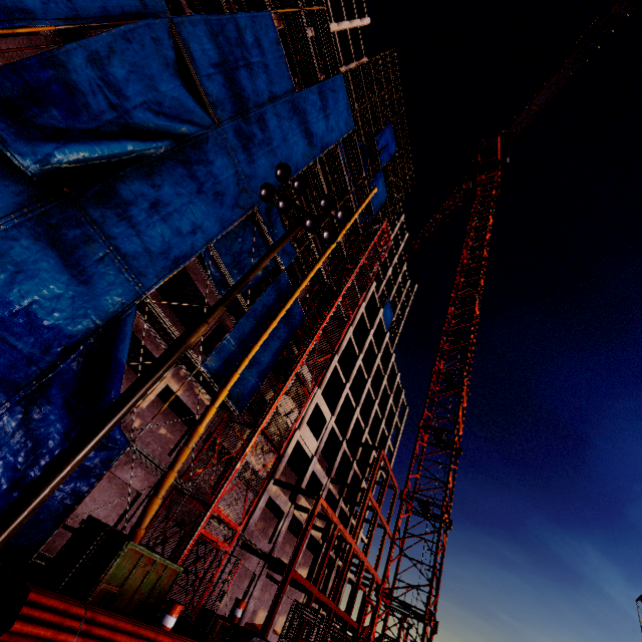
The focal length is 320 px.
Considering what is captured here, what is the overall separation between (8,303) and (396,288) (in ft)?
190

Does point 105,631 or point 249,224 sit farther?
point 249,224

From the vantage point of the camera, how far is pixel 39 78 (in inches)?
363

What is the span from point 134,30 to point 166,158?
4.19m

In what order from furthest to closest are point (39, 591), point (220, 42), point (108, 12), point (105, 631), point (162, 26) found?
point (220, 42), point (162, 26), point (108, 12), point (105, 631), point (39, 591)

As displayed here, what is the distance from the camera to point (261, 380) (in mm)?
18344

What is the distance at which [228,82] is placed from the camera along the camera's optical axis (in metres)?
15.6

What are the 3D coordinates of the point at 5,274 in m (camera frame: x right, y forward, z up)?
(-8.84, 8.99, 1.31)

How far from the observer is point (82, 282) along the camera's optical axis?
1061 cm

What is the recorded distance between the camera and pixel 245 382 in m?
17.2

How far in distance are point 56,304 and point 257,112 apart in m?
13.9

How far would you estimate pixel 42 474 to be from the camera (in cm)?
499

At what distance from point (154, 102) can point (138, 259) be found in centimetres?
604

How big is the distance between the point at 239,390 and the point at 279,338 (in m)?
4.17

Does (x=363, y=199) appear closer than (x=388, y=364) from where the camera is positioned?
Yes

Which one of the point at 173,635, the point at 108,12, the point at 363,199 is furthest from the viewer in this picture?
the point at 363,199

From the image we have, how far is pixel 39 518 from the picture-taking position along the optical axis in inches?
385

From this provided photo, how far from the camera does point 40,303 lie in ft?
31.8

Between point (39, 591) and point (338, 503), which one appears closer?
point (39, 591)

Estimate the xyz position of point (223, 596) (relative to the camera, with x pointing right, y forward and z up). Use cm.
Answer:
(-412, 1353, -1161)

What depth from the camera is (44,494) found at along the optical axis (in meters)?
4.89

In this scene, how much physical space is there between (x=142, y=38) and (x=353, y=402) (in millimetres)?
31022

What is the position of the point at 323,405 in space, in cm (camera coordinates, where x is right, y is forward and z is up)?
(22, 2834, -748)
